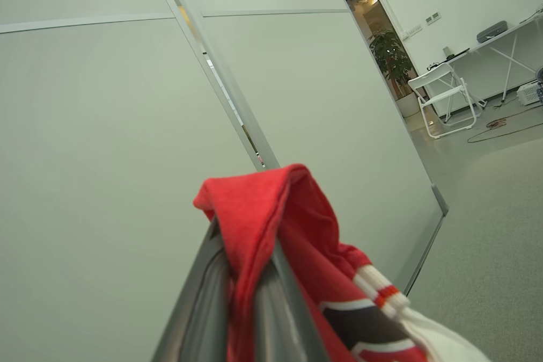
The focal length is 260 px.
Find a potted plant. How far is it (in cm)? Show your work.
Location: (393, 59)
Endpoints: (379, 31), (417, 111)
Apparent span = √((417 - 379)² + (111 - 31)²) = 89 px
Physical span ≈ 132.0 cm
Distance = focal length · physical span / apparent span = 260 · 132.0 / 89 = 385.6 cm
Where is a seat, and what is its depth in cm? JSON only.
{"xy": [442, 70], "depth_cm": 265.3}
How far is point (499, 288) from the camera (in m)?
0.460
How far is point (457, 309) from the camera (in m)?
0.475
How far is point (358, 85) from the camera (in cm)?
116.2
